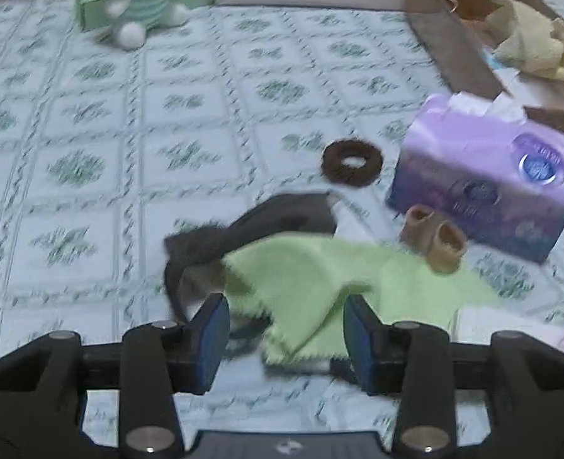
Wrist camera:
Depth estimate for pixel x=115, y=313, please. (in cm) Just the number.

28.0

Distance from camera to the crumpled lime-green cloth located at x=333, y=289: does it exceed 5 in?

yes

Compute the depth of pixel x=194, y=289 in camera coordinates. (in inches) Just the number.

10.1

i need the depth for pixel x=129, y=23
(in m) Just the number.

0.508

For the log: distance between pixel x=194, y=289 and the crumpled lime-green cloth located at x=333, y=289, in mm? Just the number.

77

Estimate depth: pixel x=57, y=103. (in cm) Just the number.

43.2

